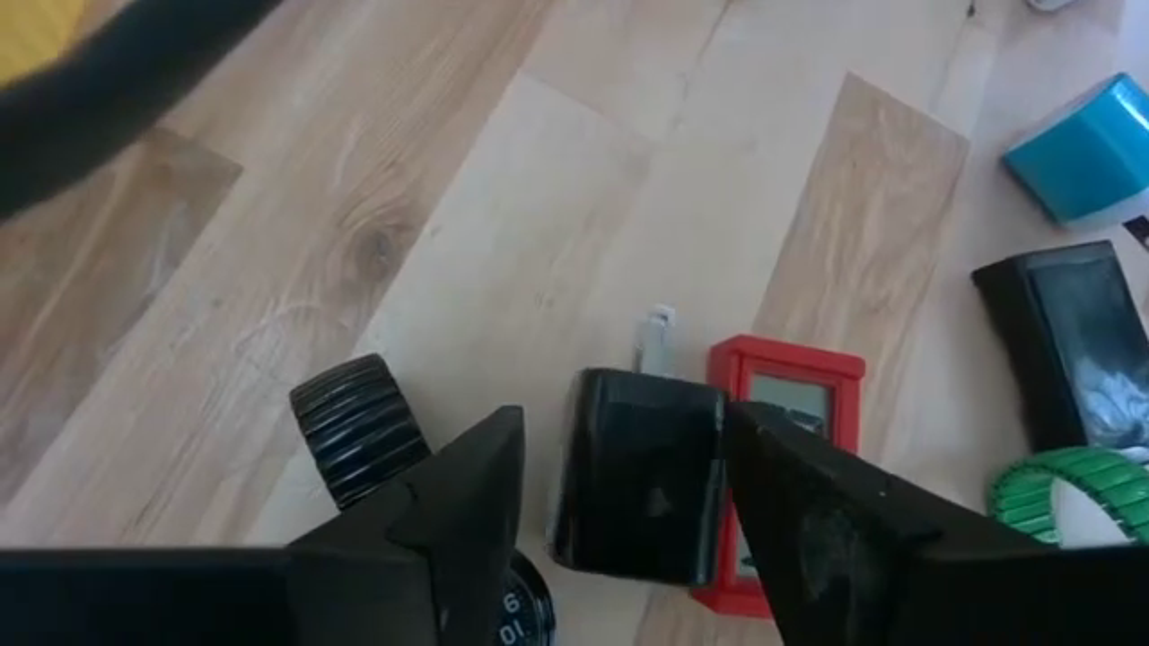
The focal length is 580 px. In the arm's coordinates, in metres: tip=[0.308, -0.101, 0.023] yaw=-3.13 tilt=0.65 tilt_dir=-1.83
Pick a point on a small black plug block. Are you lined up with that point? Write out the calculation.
Small black plug block: pixel (638, 474)
Where the gripper would land, going straight down: (626, 431)
Offset right in the image ≈ 0.002 m
Offset up in the image ≈ -0.008 m
Image right, in the arm's axes = (cos(yaw), sin(yaw)) = (cos(-3.13), sin(-3.13)) = (-1.000, -0.012)
Image up, in the arm's axes = (-sin(yaw), cos(yaw)) = (0.012, -1.000)
Move = offset right × image right + offset up × image up = 0.002 × (-1.000, -0.012) + (-0.008) × (0.012, -1.000) = (-0.002, 0.008) m
Target = tip + move = (0.308, -0.101) + (-0.002, 0.008) = (0.306, -0.093) m
Length of the move = √((-0.002)² + 0.008²) = 0.008 m
Lined up (within 0.02 m)? 0.008 < 0.02, so yes
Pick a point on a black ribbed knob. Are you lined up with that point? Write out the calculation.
Black ribbed knob: pixel (361, 422)
Where the gripper would land, going straight down: (626, 431)
Offset right in the image ≈ -0.050 m
Offset up in the image ≈ 0.002 m
Image right, in the arm's axes = (cos(yaw), sin(yaw)) = (cos(-3.13), sin(-3.13)) = (-1.000, -0.012)
Image up, in the arm's axes = (-sin(yaw), cos(yaw)) = (0.012, -1.000)
Move = offset right × image right + offset up × image up = -0.050 × (-1.000, -0.012) + 0.002 × (0.012, -1.000) = (0.050, -0.001) m
Target = tip + move = (0.308, -0.101) + (0.050, -0.001) = (0.358, -0.102) m
Length of the move = √(0.050² + (-0.001)²) = 0.050 m
Lined up (within 0.02 m)? 0.050 ≥ 0.02, so no
